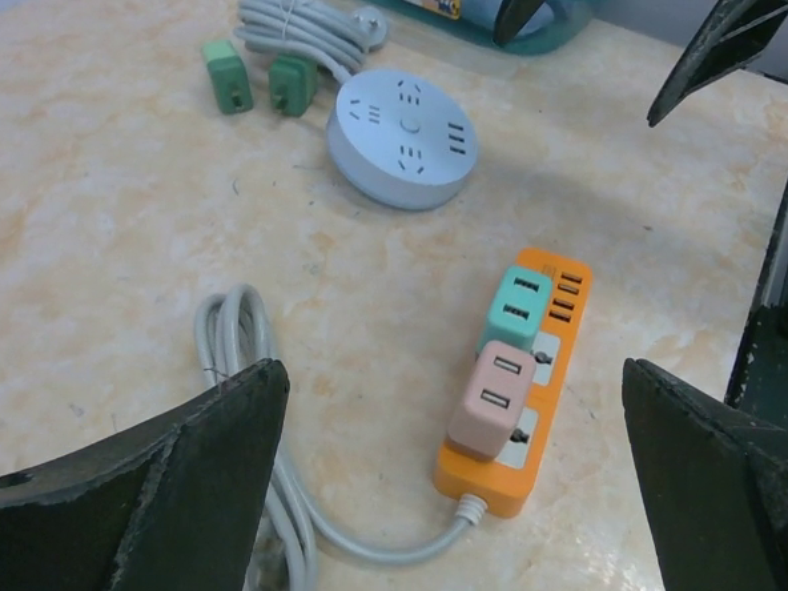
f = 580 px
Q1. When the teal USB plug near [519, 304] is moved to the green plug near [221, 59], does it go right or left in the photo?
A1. left

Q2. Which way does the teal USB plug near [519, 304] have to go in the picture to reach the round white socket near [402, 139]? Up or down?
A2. up

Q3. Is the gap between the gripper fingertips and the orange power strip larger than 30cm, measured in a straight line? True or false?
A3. false

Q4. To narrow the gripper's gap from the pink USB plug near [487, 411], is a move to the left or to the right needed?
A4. right

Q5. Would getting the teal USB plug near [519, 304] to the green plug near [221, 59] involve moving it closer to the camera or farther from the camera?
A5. farther

